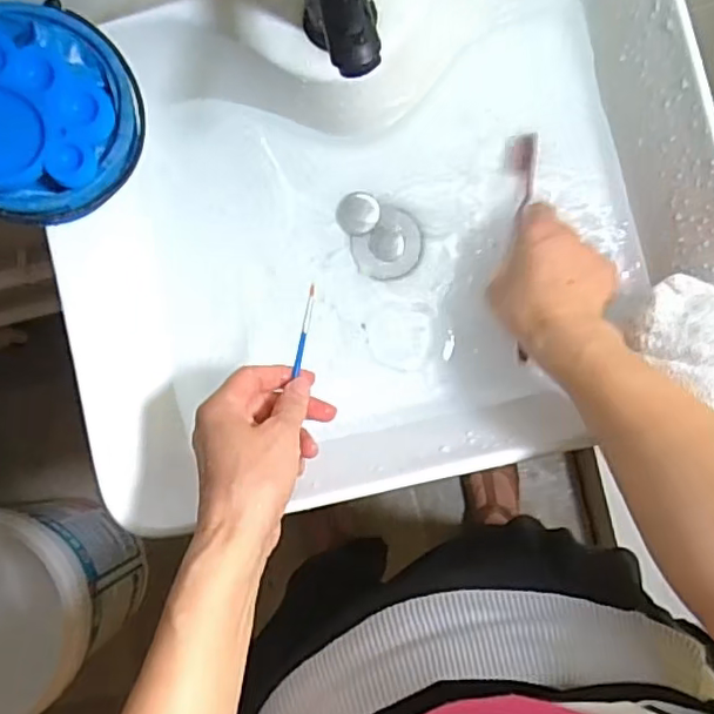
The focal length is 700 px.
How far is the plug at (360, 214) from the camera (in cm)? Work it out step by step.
Edges: (358, 191), (358, 236)
Real size ≈ 3.8 cm
Apparent size = 236 - 191 = 45 px
Depth = focal length × real size / apparent size = 700 × 3.8 / 45 = 59.1 cm
